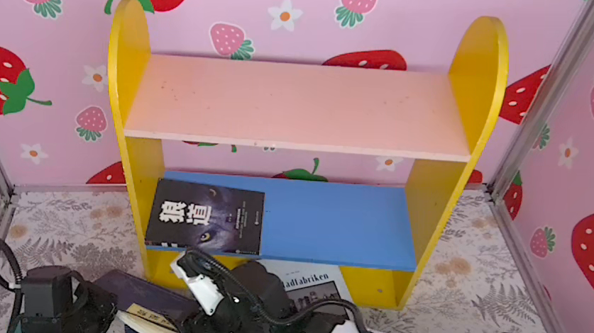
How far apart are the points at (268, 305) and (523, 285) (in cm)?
72.6
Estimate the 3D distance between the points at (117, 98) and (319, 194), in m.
0.472
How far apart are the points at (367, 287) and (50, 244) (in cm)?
67.9
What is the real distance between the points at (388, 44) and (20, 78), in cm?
74.0
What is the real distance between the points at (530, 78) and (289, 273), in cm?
64.1
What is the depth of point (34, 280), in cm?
65.6
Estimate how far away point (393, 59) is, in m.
1.030
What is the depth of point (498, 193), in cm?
127.0
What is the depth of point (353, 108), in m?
0.782
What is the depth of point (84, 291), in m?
0.781
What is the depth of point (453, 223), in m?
1.179
